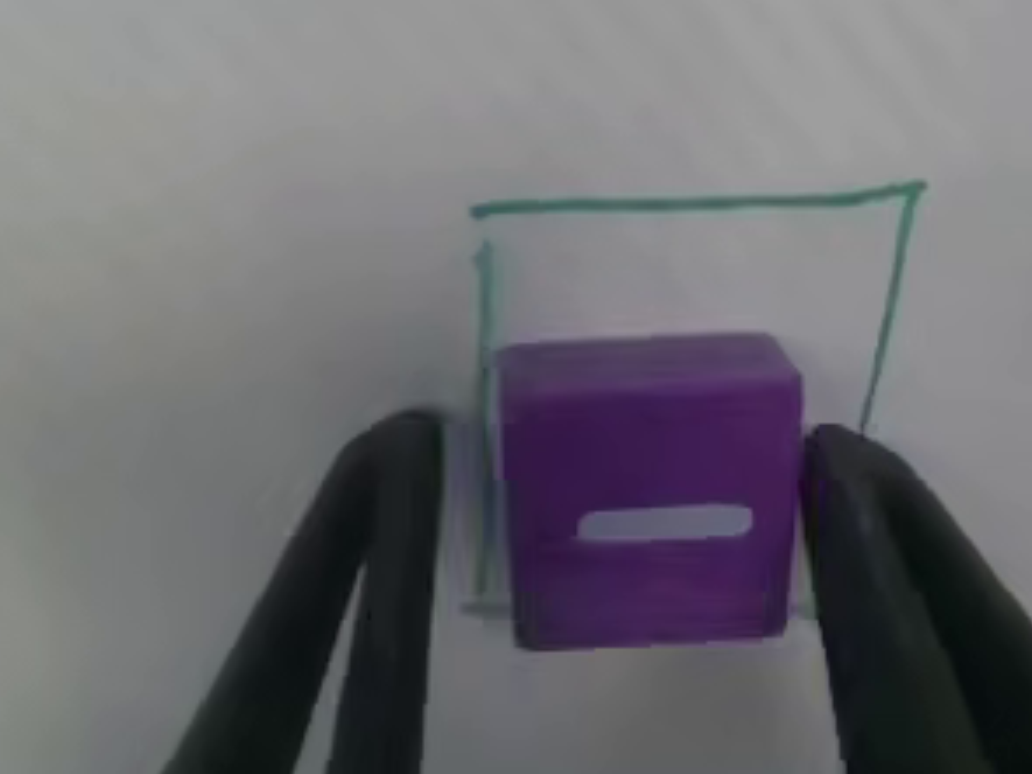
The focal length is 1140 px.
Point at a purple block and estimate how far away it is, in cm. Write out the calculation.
Position in the image: (652, 422)
Endpoints: (509, 498), (796, 484)
Span in pixels = √((796 - 509)² + (498 - 484)²) = 287 px
Physical span ≈ 3.3 cm
Distance from the camera = focal length × physical span / span in pixels = 1140 × 3.3 / 287 = 13.1 cm
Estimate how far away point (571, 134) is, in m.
0.115
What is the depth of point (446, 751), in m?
0.148
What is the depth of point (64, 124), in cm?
11.1
